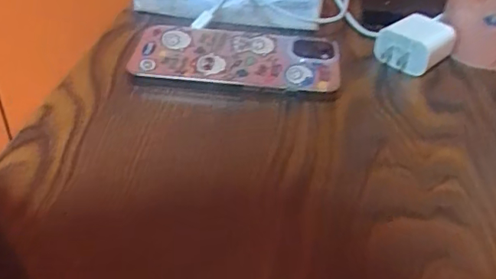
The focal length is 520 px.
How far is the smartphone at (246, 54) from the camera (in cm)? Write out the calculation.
Edge pixels: (132, 53), (340, 70)
Real size parallel to the image plane ≈ 14.2 cm
Size in pixels = √((340 − 132)² + (70 − 53)²) = 209 px
Depth = focal length × real size ÷ size in pixels = 520 × 14.2 ÷ 209 = 35.3 cm
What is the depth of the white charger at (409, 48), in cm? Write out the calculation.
Edge pixels: (380, 29), (443, 59)
Real size parallel to the image plane ≈ 4.9 cm
Size in pixels = √((443 − 380)² + (59 − 29)²) = 70 px
Depth = focal length × real size ÷ size in pixels = 520 × 4.9 ÷ 70 = 36.4 cm
